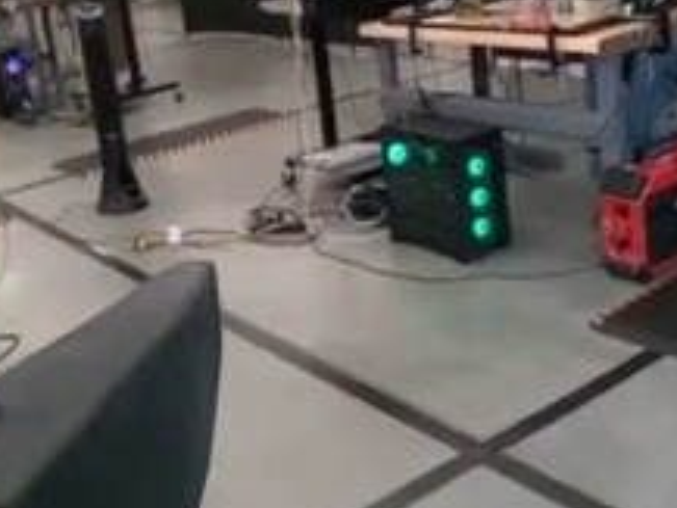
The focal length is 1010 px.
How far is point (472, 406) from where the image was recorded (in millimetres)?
2829

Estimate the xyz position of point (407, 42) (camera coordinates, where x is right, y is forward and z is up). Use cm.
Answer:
(26.1, 378.5, 81.0)

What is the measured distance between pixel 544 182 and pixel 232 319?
59.43 inches

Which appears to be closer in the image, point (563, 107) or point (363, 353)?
point (363, 353)

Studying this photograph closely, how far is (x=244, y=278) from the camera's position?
389.4cm

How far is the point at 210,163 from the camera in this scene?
5344 mm

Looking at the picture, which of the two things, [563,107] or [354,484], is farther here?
[563,107]

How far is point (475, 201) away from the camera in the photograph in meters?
3.719

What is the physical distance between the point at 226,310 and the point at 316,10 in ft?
4.891

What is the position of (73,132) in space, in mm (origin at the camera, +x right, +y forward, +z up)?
(-1613, 6148, 751)

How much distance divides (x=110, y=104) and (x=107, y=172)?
32.7 centimetres

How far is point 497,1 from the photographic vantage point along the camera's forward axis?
12.658 ft

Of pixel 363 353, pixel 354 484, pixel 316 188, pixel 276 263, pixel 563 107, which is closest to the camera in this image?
pixel 354 484

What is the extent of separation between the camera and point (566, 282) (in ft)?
11.497

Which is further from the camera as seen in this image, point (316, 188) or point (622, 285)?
point (316, 188)

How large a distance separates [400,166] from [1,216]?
6.964 feet

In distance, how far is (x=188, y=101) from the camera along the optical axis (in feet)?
21.082

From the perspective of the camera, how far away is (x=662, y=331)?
10.120ft

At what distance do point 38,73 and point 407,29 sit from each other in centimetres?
324.3

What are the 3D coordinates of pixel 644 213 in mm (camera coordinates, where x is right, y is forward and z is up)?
(1003, 3313, 139)

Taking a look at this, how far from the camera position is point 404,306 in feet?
11.429

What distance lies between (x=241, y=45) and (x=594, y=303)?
413.0cm

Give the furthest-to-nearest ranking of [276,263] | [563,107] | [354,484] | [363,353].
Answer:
[276,263]
[563,107]
[363,353]
[354,484]
